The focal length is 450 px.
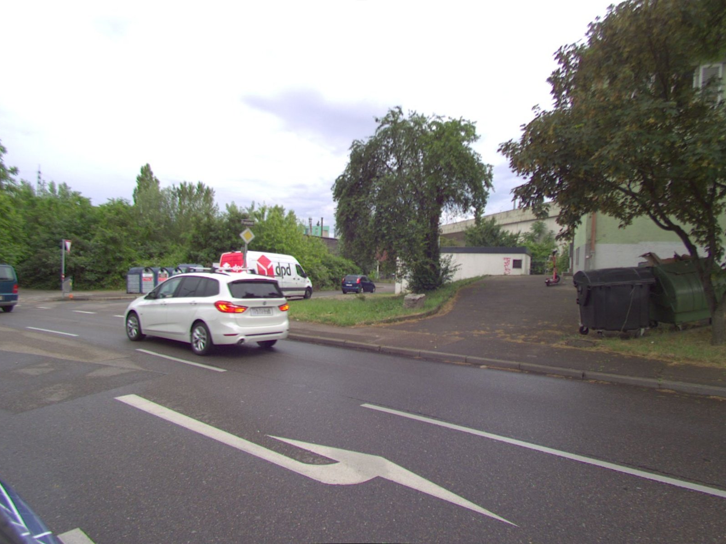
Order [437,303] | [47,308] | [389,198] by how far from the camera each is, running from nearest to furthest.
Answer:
[437,303], [389,198], [47,308]

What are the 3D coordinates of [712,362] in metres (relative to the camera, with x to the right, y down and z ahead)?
(5.75, 1.45, 7.43)

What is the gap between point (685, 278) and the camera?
9.03m

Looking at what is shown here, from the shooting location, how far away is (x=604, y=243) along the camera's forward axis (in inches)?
589

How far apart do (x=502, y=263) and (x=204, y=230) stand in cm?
2373

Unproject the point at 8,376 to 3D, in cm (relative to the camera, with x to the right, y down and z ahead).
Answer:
(-534, 153, 684)

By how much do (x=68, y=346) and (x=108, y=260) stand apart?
2788 centimetres

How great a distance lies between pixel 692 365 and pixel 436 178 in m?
9.78

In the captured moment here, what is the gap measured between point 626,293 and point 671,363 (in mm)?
1912

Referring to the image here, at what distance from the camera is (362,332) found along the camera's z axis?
11368 mm

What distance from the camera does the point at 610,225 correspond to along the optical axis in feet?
48.9

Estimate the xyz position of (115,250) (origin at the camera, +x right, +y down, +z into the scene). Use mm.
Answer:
(-19039, -1615, 34871)

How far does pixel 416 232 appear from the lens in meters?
15.1

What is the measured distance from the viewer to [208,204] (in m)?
42.3

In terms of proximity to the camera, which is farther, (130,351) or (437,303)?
(437,303)

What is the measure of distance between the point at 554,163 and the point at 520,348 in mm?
3488

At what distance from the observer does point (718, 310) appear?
27.3ft

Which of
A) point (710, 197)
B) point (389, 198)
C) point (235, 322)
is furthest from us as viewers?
point (389, 198)

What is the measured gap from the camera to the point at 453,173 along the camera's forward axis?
50.7 feet

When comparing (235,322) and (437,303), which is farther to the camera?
(437,303)

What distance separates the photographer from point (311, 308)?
8890 millimetres

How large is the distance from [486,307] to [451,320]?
5.89 feet
